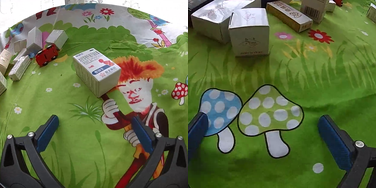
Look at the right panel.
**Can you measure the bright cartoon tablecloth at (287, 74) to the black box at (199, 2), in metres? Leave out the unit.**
0.173

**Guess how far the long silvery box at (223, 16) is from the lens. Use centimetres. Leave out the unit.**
14.5

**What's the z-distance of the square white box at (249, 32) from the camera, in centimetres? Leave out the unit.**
12.5

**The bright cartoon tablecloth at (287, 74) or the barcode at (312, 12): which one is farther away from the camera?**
barcode

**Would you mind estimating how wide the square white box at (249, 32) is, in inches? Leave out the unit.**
1.6

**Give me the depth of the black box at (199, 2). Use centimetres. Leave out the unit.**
16.8

